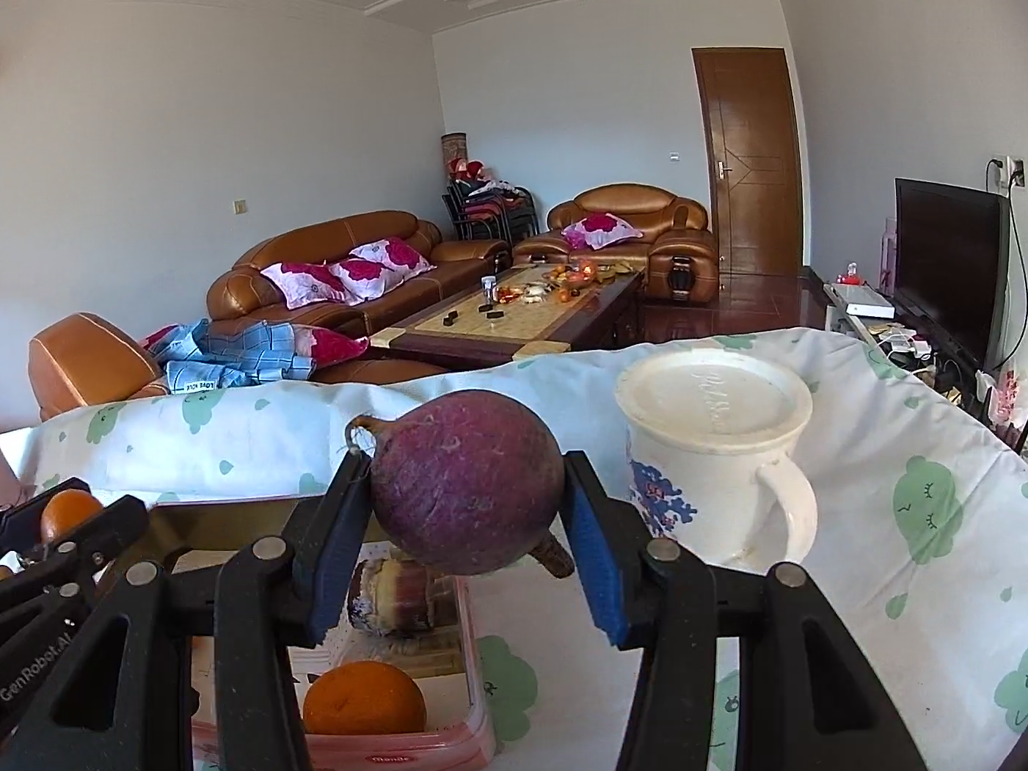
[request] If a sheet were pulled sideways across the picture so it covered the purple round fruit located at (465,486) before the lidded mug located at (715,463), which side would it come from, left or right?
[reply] left
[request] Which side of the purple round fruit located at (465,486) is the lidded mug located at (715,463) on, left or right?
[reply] right
